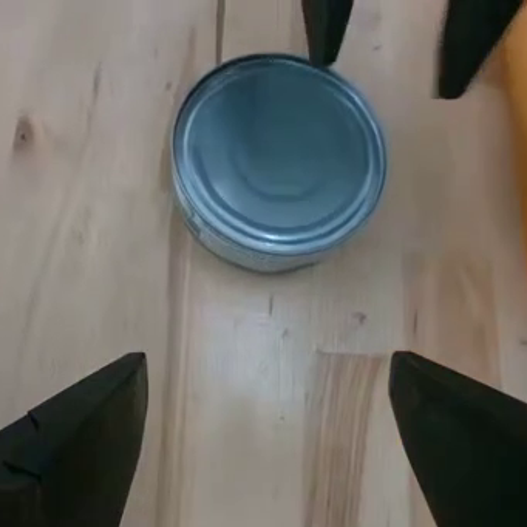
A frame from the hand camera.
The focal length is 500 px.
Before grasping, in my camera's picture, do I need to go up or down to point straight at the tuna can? Up
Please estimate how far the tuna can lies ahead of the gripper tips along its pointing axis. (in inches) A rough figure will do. 4 in
